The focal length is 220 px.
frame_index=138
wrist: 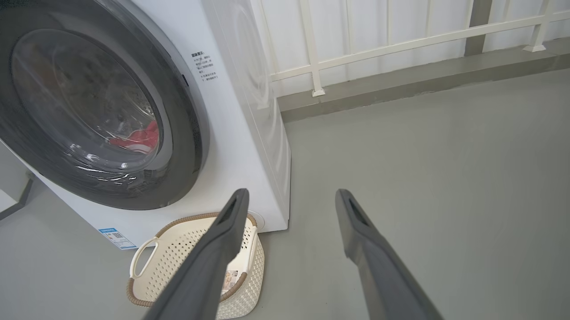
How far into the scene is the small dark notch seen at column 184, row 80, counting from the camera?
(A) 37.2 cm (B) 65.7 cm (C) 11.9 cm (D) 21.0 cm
(A)
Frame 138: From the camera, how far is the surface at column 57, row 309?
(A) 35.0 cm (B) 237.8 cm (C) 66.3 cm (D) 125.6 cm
(C)
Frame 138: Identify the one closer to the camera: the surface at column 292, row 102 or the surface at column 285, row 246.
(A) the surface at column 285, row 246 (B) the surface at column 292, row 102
(A)
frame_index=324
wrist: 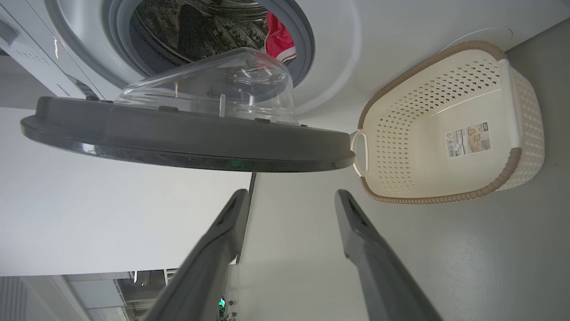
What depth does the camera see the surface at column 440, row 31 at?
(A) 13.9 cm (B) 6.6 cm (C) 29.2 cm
(C)
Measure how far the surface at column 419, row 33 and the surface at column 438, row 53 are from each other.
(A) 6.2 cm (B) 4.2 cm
(A)
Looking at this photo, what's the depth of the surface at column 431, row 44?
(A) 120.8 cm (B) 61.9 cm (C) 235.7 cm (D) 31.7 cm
(D)
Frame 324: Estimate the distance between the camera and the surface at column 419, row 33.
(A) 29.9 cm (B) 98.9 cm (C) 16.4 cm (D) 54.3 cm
(A)
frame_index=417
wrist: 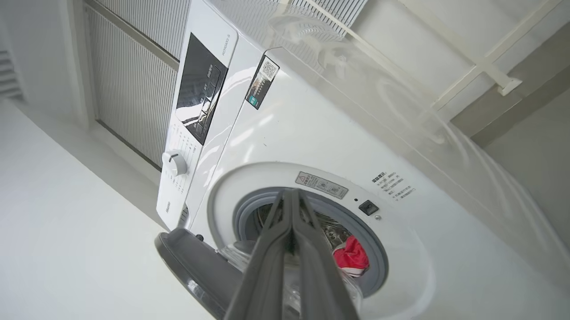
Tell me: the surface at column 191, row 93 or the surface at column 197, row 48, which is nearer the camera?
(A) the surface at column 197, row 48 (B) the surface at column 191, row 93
(A)
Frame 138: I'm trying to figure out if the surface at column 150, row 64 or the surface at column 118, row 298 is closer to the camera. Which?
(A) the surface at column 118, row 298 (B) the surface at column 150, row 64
(B)
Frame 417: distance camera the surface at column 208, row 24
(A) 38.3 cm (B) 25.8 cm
(B)
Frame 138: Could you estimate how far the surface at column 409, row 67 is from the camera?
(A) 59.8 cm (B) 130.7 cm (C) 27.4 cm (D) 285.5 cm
(B)
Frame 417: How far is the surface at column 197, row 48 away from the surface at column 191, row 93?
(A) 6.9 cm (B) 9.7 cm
(A)
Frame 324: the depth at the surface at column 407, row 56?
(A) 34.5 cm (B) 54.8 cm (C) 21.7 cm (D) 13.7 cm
(A)
